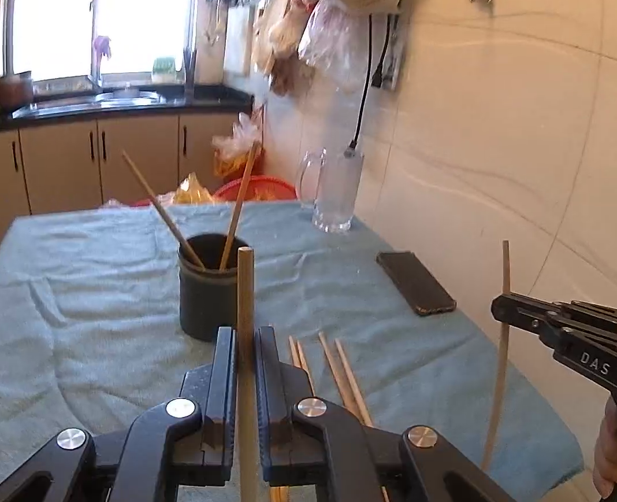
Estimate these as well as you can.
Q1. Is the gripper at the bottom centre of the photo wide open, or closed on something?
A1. It is closed on a thin wooden stick.

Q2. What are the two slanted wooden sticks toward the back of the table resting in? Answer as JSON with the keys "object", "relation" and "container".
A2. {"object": "two wooden sticks", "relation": "in", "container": "dark cup"}

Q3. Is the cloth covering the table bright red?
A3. No, the cloth covering the table is blue.

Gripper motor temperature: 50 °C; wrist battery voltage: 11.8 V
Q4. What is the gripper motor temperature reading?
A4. 50 °C

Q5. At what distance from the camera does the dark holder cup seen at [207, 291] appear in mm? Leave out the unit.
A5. 351

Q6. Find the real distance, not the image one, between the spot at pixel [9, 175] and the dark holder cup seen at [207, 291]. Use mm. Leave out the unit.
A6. 1472

